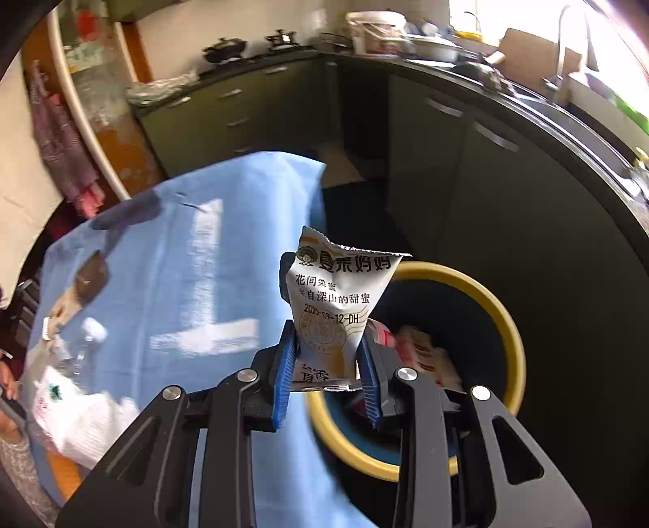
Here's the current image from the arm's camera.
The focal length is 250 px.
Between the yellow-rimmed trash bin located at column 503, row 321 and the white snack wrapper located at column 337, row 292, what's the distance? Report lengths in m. Around 0.231 m, point to point.
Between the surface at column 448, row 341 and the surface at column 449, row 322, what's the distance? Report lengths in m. Around 0.035 m, point to point.
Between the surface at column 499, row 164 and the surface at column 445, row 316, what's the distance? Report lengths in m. Around 0.373 m, point to point.
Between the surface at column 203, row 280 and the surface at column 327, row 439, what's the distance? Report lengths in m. Around 0.194 m, point to point.
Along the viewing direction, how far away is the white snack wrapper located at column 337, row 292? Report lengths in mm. Roughly 99 mm.
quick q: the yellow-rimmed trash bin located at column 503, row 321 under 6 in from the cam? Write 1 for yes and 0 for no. 0
